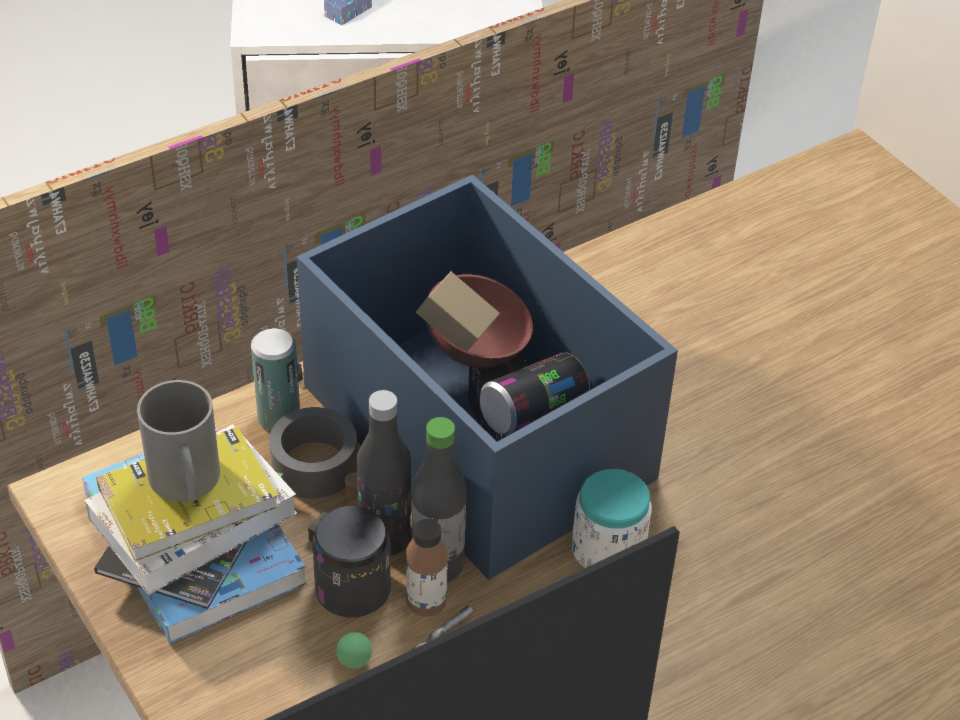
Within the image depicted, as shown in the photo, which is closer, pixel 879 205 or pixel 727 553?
pixel 727 553

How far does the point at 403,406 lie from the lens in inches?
78.80

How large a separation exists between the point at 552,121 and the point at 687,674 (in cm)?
100.8

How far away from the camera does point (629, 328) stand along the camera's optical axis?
201.9cm

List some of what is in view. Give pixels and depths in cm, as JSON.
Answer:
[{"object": "bottle", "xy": [386, 471], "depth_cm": 193.5}, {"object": "jar", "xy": [610, 515], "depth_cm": 195.9}]

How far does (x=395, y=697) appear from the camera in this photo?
1.426 metres

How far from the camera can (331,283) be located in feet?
6.681

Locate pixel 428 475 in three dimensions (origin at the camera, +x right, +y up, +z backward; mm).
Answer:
(-56, -125, -1901)

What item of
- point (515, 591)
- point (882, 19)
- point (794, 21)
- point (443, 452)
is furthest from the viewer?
point (794, 21)

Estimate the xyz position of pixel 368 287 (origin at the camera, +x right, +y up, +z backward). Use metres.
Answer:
(-0.137, 0.089, -2.169)

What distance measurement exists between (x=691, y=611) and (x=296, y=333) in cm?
87.3

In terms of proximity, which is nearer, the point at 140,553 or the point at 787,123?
the point at 140,553

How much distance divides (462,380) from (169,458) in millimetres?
460

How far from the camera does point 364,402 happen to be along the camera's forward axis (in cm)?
208.8

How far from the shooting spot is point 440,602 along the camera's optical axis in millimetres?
1970

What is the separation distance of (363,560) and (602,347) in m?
0.400

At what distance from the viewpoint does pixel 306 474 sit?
206.3 centimetres

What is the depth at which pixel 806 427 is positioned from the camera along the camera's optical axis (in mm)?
2199
